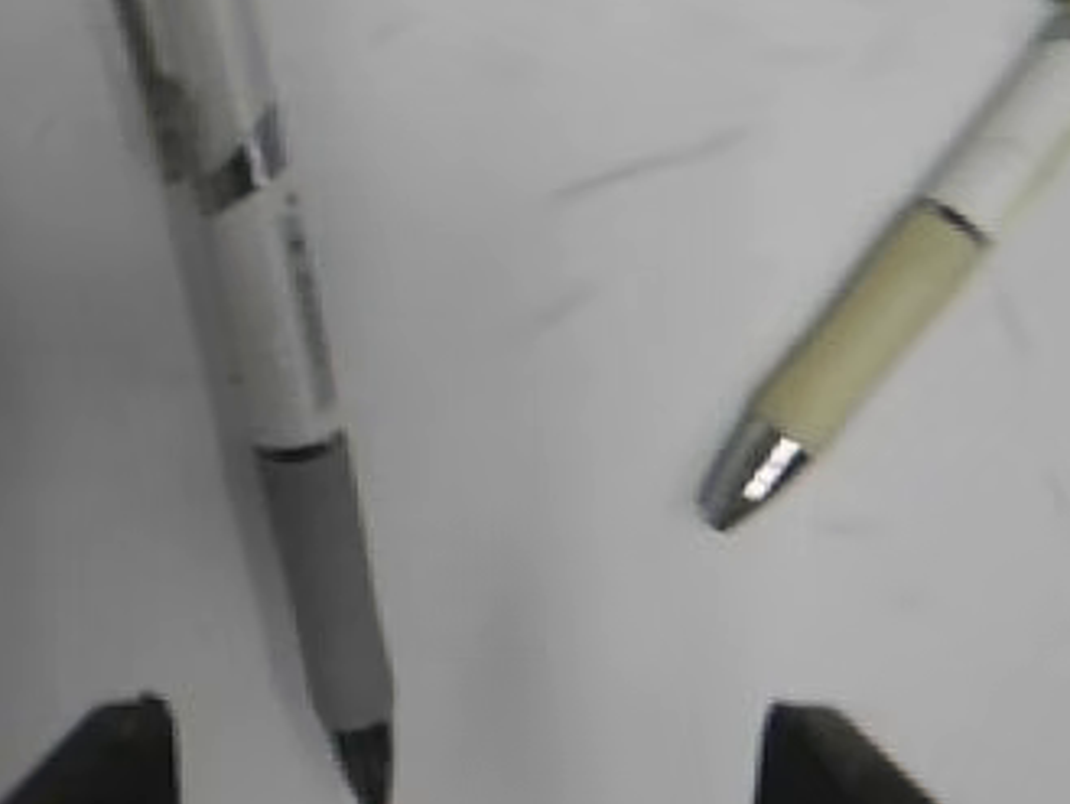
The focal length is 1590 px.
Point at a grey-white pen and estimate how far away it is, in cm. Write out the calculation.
Pixel: (239, 255)
Edges: (180, 258), (300, 228)
Apparent span = √((300 - 180)² + (258 - 228)²) = 124 px
Actual span ≈ 1.5 cm
Depth = focal length · actual span / apparent span = 1590 · 1.5 / 124 = 19.2 cm
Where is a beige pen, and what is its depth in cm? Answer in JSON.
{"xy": [1000, 141], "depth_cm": 23.4}
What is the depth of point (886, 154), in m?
0.229
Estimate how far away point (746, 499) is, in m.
0.230
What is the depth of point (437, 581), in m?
0.220
